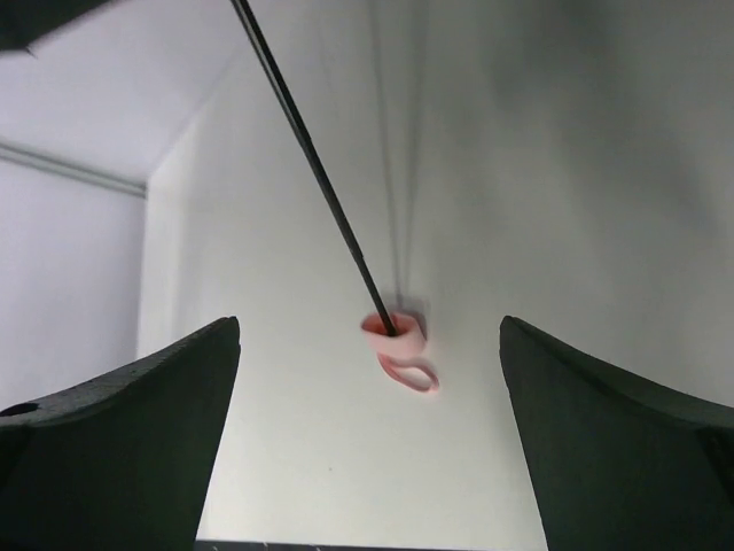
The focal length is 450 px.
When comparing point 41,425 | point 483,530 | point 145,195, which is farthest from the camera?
point 145,195

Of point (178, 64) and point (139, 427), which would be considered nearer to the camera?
point (139, 427)

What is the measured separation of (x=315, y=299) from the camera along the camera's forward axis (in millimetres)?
456

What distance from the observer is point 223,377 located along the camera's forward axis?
0.439 ft

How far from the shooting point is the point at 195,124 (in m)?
0.781

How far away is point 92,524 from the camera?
0.073m

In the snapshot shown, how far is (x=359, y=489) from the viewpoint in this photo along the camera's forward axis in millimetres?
374

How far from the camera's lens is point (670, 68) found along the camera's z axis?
25.7 centimetres

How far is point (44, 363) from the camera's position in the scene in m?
0.768

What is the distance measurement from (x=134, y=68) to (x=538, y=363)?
828 mm

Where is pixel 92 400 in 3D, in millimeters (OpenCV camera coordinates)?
(-52, 22, 82)

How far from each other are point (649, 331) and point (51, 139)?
1004mm

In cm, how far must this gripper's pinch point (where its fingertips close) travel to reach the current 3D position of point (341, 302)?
28.1

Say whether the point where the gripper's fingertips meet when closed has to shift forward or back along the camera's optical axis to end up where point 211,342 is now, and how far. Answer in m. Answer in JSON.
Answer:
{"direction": "back", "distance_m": 0.024}

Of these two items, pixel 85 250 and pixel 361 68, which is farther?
pixel 85 250

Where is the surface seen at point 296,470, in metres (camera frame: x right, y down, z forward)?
(-0.074, 0.187, 0.436)

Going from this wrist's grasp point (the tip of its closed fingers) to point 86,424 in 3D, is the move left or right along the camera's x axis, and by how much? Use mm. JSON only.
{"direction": "left", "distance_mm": 44}

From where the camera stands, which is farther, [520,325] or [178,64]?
[178,64]

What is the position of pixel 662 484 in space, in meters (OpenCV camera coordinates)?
(0.044, 0.031, 0.068)

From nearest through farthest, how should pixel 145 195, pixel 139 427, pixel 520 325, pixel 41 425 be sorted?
pixel 41 425
pixel 139 427
pixel 520 325
pixel 145 195

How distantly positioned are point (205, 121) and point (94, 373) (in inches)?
20.60

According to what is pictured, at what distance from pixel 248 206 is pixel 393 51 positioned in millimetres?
274

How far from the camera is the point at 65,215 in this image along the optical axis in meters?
0.882

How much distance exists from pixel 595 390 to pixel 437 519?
10.84 inches

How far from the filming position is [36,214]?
2.774 feet

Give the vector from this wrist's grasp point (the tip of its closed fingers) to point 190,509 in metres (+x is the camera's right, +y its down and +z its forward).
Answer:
(-0.044, 0.040, -0.039)

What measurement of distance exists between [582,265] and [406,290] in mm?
141
